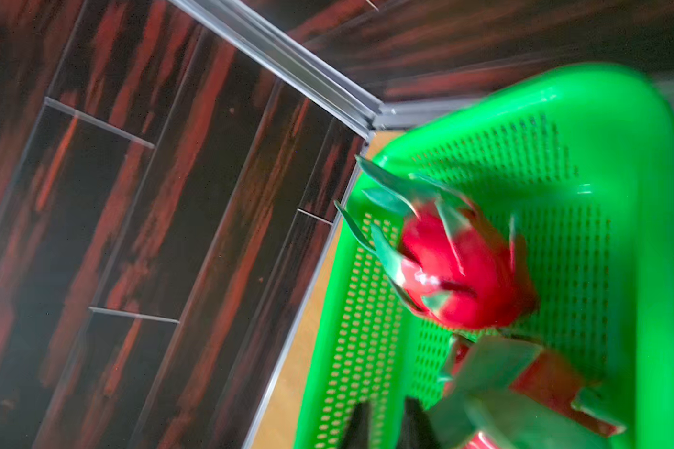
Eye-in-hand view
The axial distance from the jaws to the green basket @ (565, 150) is 17.5 centimetres.
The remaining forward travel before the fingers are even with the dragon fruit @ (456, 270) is 13.2 centimetres.
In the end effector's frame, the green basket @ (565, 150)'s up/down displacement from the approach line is 3.4 centimetres up.
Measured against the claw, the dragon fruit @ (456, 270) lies right.
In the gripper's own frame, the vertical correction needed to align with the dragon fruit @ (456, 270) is 3.5 centimetres down.
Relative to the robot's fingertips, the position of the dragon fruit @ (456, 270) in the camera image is higher.
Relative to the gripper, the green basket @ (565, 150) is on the right.
